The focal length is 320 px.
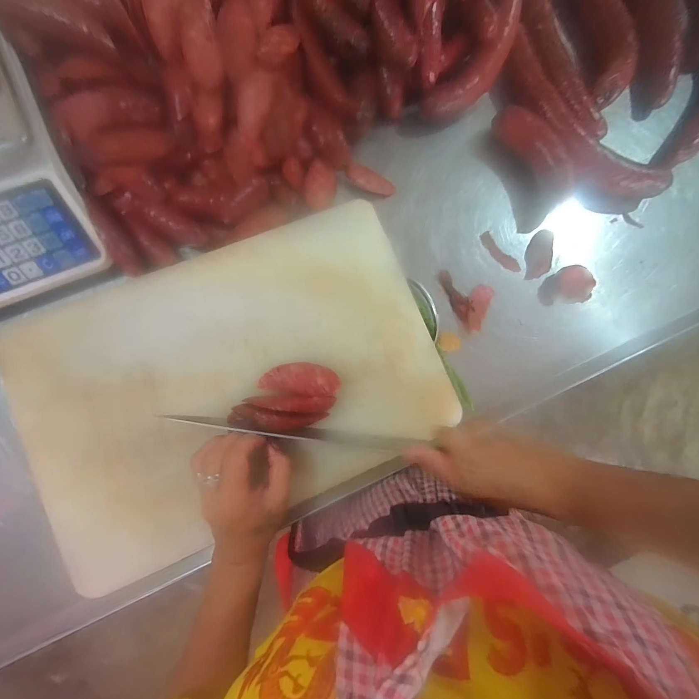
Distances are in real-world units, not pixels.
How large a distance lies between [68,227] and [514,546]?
0.475 metres

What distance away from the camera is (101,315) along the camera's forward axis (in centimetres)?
34.0

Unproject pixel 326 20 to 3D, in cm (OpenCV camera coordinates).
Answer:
(-2.5, -36.6, 35.2)

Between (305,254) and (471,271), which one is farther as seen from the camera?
(471,271)

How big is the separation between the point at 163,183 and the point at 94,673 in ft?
5.162

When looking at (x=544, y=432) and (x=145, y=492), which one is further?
(x=544, y=432)

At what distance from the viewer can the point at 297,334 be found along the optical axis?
0.357 metres

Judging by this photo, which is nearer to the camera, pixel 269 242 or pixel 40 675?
pixel 269 242

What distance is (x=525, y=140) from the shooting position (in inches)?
15.56

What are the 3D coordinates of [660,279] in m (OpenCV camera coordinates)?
(0.439, -0.098, 0.445)

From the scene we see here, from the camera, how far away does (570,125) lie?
0.402m

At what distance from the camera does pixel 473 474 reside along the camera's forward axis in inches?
10.83

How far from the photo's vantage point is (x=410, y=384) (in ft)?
1.168

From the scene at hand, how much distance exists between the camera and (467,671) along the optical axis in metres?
0.158

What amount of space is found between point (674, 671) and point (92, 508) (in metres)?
0.441

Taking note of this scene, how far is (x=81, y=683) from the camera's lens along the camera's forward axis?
3.402 feet

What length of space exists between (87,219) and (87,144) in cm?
7.2

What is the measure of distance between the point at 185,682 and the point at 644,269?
0.694m

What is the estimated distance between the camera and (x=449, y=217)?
418 millimetres

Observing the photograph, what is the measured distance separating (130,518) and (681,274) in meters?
0.744

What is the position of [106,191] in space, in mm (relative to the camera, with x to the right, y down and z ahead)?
(-261, -169, 339)
